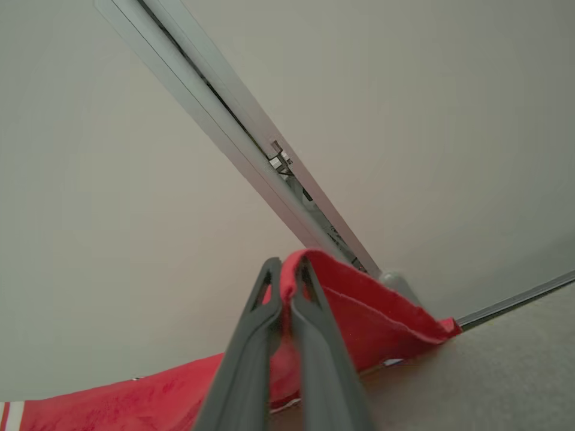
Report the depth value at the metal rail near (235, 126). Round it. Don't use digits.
Thirty-three centimetres.
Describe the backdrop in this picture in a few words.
Plain pale panels with metallic edges
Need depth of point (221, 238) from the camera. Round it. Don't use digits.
Forty centimetres.
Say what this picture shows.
A gripper's dark grey fingers hold a piece of red fabric in front of pale panels separated by a diagonal metallic strip.
